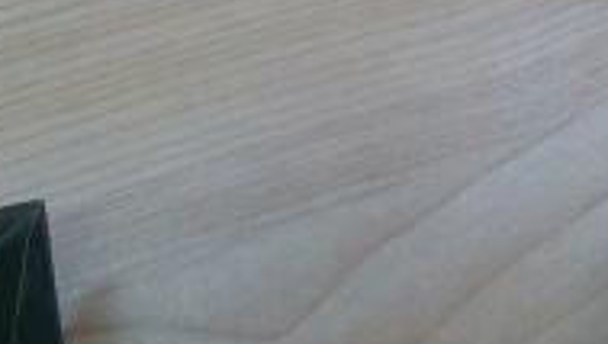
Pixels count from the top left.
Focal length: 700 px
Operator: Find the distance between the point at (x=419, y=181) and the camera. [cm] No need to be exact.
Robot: 11
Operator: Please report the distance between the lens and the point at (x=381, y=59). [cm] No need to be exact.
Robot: 12
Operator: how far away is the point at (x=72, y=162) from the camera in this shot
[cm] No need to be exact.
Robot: 11
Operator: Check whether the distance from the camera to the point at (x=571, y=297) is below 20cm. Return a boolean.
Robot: True
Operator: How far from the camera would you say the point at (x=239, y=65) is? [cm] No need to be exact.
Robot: 12
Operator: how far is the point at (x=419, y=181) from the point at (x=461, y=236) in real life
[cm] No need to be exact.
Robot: 1
